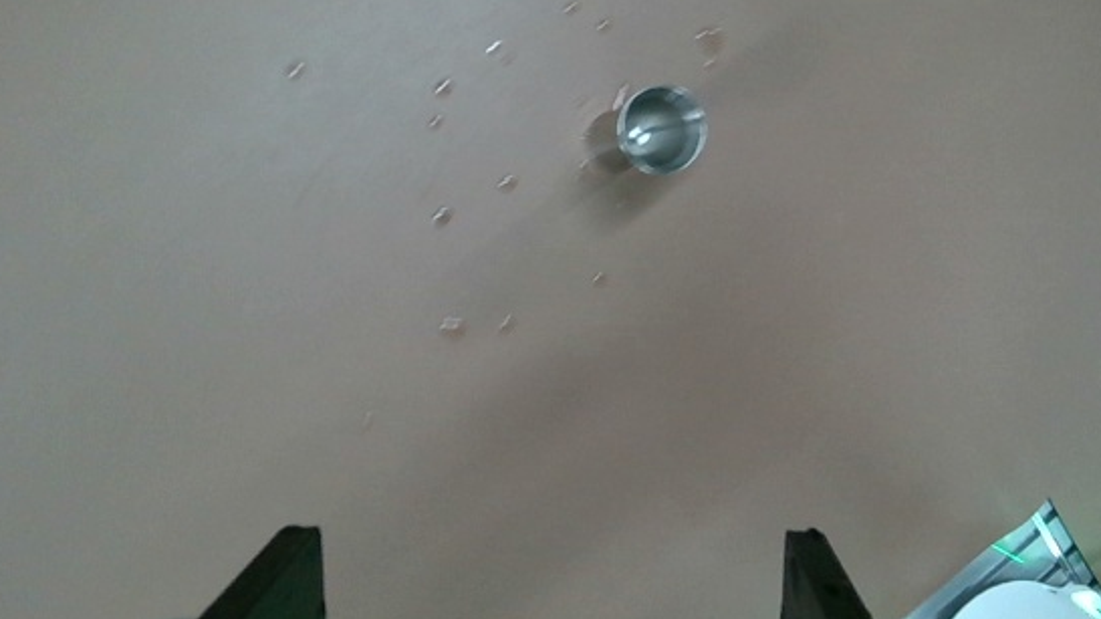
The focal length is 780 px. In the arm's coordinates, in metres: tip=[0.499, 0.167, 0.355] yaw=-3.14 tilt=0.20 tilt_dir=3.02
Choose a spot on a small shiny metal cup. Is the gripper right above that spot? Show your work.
Small shiny metal cup: pixel (654, 134)
Where the gripper would land: (482, 282)
Error right in the picture ≈ 0.116 m
Error up in the picture ≈ 0.096 m
Picture right, in the arm's axes = (cos(yaw), sin(yaw)) = (cos(-3.14), sin(-3.14)) = (-1.000, -0.002)
Picture up, in the arm's axes = (-sin(yaw), cos(yaw)) = (0.002, -1.000)
Move = error right × picture right + error up × picture up = 0.116 × (-1.000, -0.002) + 0.096 × (0.002, -1.000) = (-0.116, -0.096) m
Target = tip + move = (0.499, 0.167) + (-0.116, -0.096) = (0.383, 0.071) m
Distance to move = √((-0.116)² + (-0.096)²) = 0.151 m
Lined up (within 0.02 m)? 0.151 ≥ 0.02, so no
